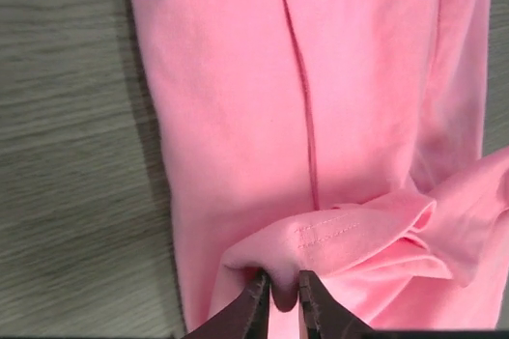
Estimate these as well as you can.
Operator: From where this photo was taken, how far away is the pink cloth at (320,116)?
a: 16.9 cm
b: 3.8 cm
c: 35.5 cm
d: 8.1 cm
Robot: a
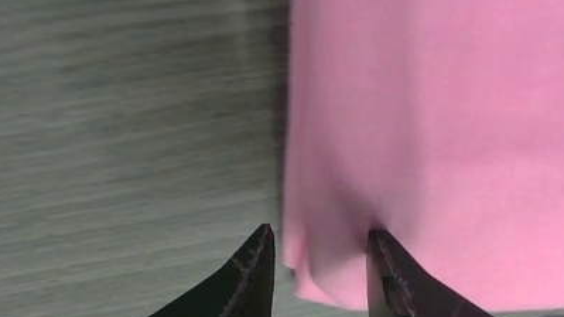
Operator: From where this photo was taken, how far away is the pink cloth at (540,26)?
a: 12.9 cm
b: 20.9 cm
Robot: a
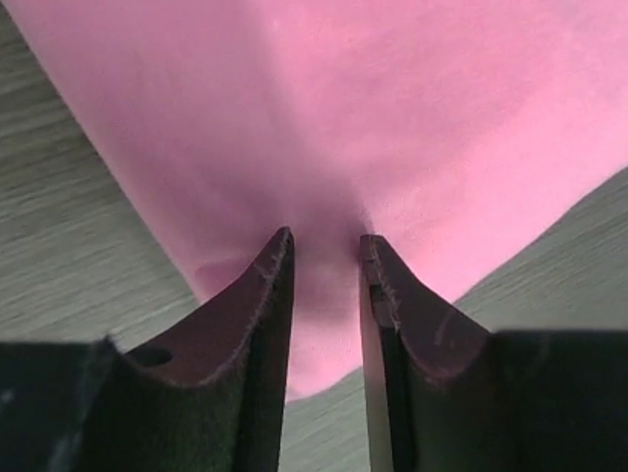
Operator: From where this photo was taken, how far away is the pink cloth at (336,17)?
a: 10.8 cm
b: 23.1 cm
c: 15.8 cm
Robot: c
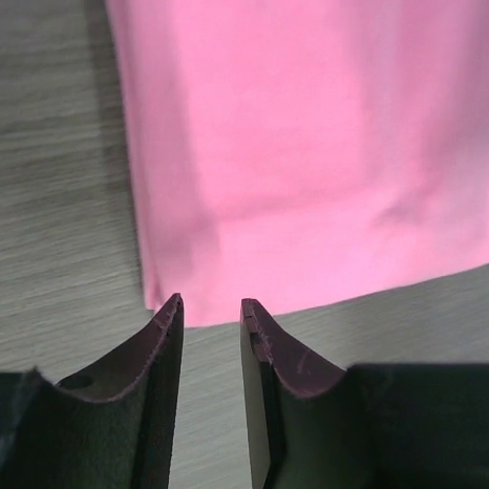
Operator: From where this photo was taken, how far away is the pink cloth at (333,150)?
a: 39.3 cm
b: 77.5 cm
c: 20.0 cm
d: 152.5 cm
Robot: c
